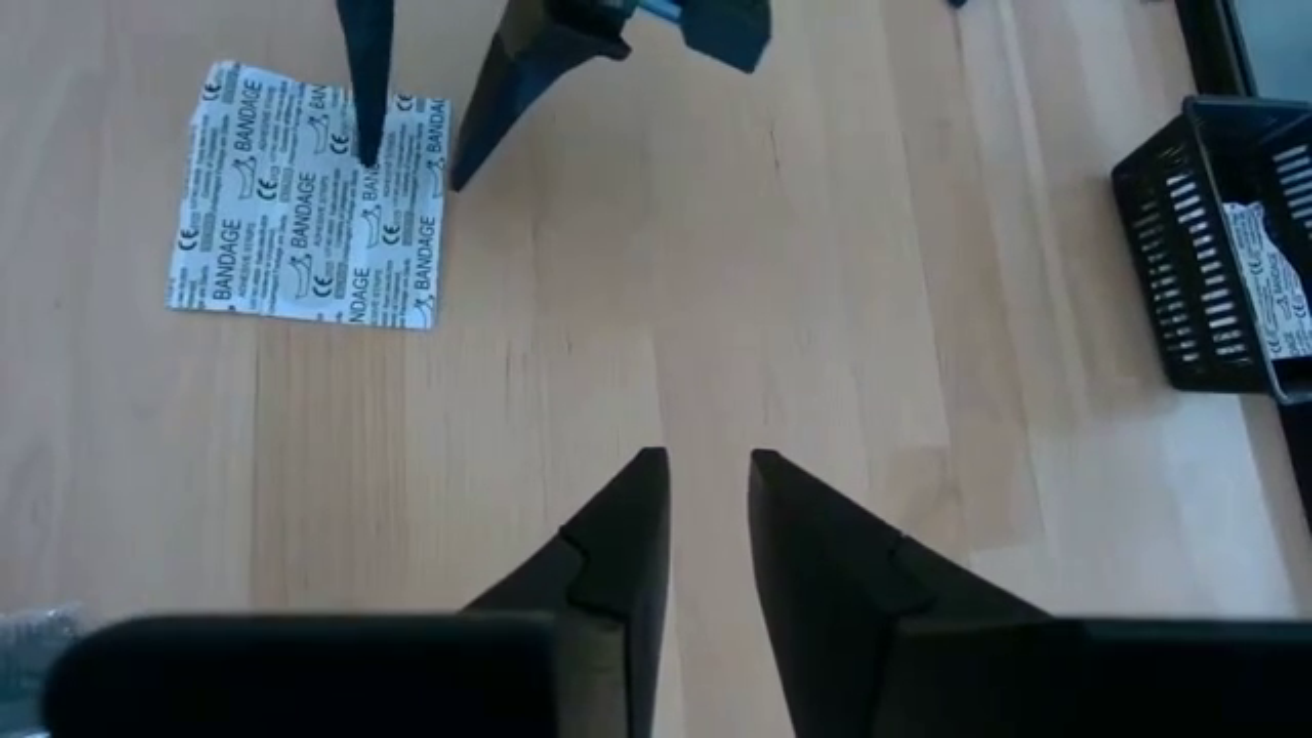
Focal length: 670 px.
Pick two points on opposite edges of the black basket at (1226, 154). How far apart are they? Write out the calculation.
Real size ≈ 14.8 cm
Opposite edges: (1212, 97), (1212, 390)
Apparent size = 390 − 97 = 293 px
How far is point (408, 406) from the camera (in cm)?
23.3
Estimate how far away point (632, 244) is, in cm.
27.3
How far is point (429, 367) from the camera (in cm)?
23.8
